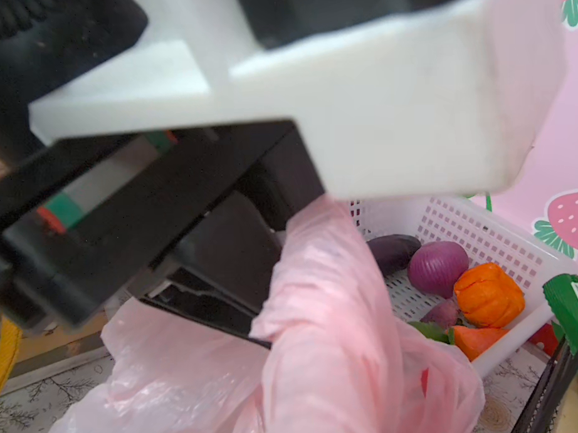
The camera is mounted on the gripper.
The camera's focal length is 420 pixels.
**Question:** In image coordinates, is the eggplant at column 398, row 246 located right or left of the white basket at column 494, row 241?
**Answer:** Left

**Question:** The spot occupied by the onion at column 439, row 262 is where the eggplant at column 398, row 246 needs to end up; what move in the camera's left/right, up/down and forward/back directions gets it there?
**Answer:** Right 4.4 centimeters, down 1.6 centimeters and back 4.2 centimeters

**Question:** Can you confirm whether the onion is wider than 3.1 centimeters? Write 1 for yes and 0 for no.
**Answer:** 1

